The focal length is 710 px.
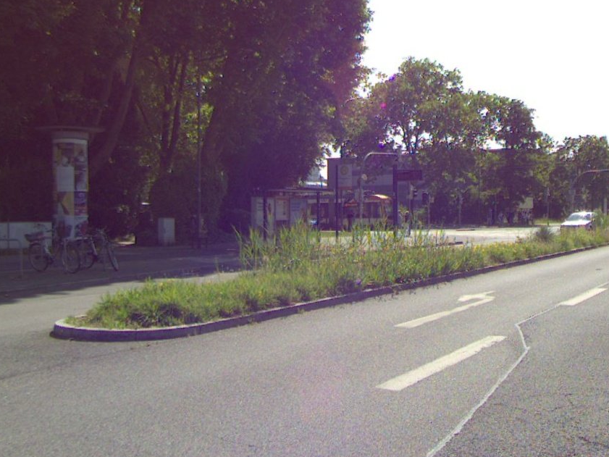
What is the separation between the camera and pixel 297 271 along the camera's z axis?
444 inches

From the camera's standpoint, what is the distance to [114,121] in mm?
31810

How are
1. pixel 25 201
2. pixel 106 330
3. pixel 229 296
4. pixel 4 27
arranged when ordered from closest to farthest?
pixel 106 330 < pixel 229 296 < pixel 4 27 < pixel 25 201

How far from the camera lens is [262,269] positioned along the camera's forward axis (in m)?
10.8

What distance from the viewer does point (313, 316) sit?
31.3 feet

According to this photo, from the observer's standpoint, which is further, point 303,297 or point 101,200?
point 101,200

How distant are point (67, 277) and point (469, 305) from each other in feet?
31.2

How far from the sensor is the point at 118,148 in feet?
125

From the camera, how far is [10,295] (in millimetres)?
13289

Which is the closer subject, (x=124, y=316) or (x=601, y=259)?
(x=124, y=316)

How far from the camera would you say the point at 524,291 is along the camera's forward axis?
12.1 meters

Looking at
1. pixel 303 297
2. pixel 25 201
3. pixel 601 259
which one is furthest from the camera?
pixel 25 201

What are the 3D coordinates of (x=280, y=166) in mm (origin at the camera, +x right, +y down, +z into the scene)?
(-1284, -3403, 40938)

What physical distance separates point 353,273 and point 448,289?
1.78 meters

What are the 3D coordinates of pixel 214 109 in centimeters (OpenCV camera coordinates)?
(-434, -563, 3544)

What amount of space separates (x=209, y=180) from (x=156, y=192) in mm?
2346

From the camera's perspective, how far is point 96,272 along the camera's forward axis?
17.1 meters

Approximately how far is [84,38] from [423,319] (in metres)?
17.2

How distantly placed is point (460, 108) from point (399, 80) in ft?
24.9

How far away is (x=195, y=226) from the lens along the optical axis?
2809cm

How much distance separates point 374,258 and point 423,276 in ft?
4.40

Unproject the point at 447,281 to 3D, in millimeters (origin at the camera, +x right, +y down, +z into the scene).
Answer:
(2746, 976, 13443)

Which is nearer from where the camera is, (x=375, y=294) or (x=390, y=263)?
(x=375, y=294)
